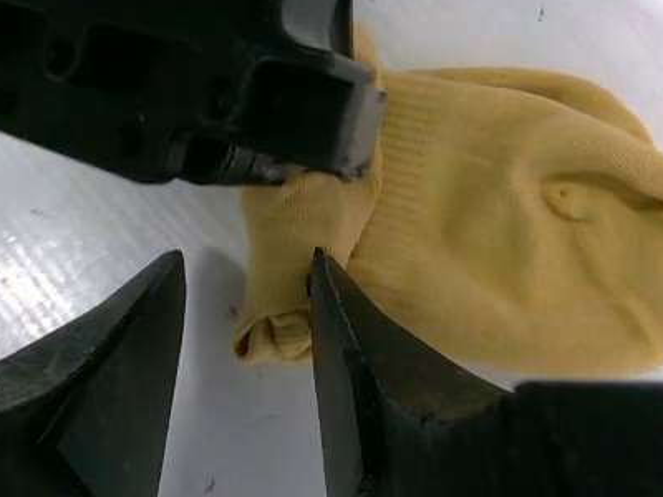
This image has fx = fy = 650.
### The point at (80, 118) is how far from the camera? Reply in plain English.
The distance between the lens and the point at (80, 118) is 6.9 cm.

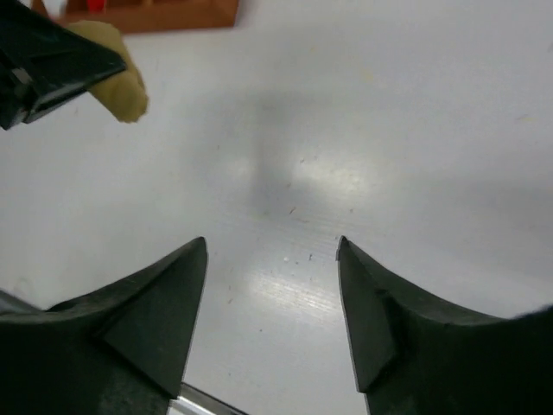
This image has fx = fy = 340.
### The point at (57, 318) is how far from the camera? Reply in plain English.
The distance between the lens and the point at (57, 318) is 6.3 cm.

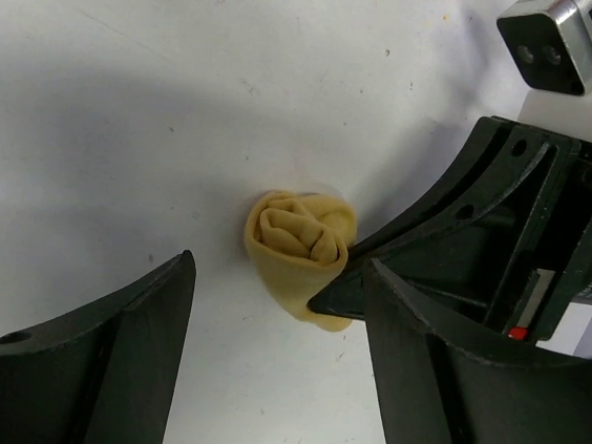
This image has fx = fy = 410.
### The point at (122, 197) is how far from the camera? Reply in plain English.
The distance between the lens and the point at (122, 197) is 14.8 cm.

